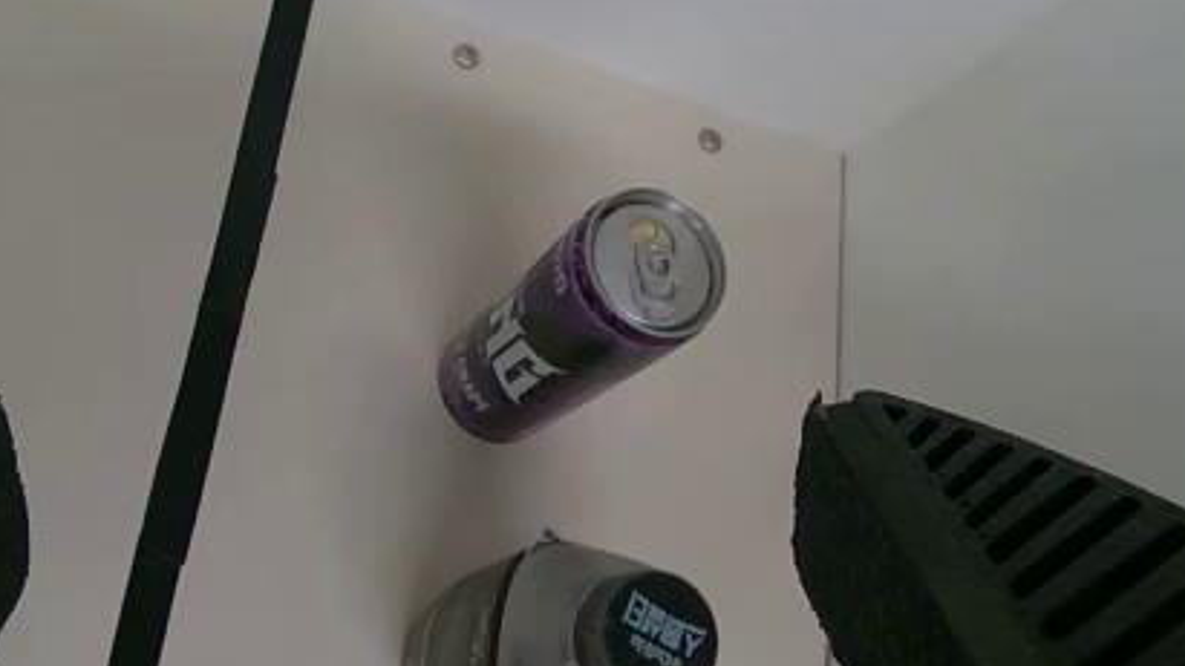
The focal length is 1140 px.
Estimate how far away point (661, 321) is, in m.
0.38
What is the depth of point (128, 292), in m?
0.47
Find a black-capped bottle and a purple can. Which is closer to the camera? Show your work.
Black-capped bottle: at (563, 650), depth: about 34.3 cm
Purple can: at (578, 315), depth: about 38.5 cm
Compare the depths: 34.3 < 38.5
Closer: black-capped bottle
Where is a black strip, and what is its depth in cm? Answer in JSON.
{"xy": [188, 445], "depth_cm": 46.1}
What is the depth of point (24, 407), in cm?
44.3
